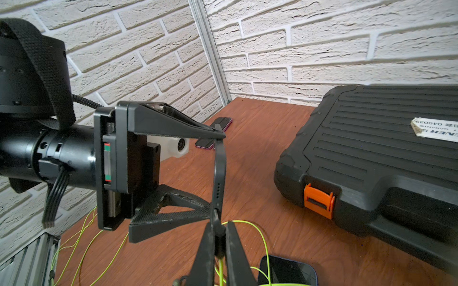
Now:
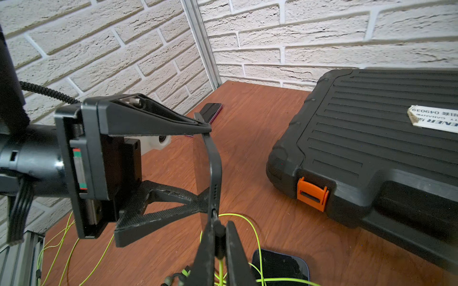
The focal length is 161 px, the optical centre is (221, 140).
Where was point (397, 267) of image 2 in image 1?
[410, 278]
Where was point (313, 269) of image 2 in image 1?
[322, 277]
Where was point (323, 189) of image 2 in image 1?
[329, 194]
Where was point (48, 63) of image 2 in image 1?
[82, 79]
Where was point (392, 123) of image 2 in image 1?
[396, 133]
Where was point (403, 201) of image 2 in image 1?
[411, 209]
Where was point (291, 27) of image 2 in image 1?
[297, 49]
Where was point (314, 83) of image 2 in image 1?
[320, 99]
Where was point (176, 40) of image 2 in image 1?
[191, 61]
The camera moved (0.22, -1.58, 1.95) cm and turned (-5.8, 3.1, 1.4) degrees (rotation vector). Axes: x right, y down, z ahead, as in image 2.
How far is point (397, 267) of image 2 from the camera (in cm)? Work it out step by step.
In image 1: (410, 278)
Lens distortion: small, but non-square pixels can throw off triangulation
Depth by eye ~ 17.8 cm
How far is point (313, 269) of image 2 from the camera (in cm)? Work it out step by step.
In image 1: (322, 277)
Lens distortion: small, but non-square pixels can throw off triangulation
Depth by eye ~ 19.8 cm
